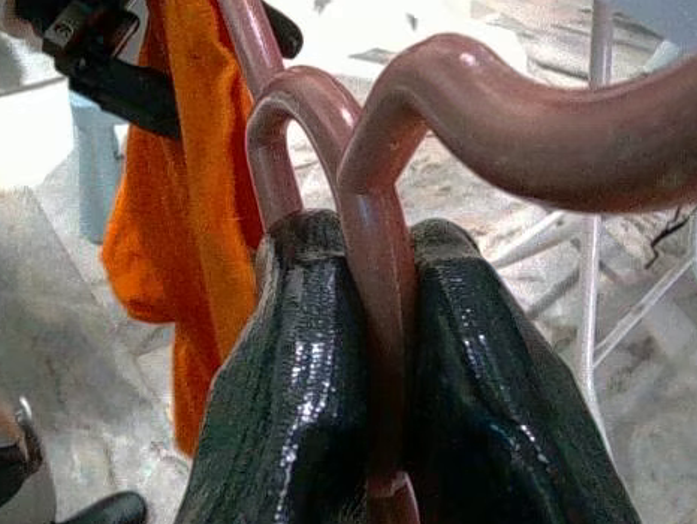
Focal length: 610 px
<question>What's the distance to the point at 456,339 from the camera position? I need it in millimetres. Leave out the unit.</question>
<answer>62</answer>
<question>If I'm looking through this camera, how far away is the point at 27,310? I need it in millimetres. Leave out the unit.</question>
<answer>961</answer>
<question>Can you tell how far the point at 12,413 is from the camera? I need it in millimetres. Leave out the unit.</question>
<answer>464</answer>
<question>What's the z-distance of the pink rod near 374,307 from the camera? I need it in millimetres. Leave out the unit.</question>
<answer>68</answer>
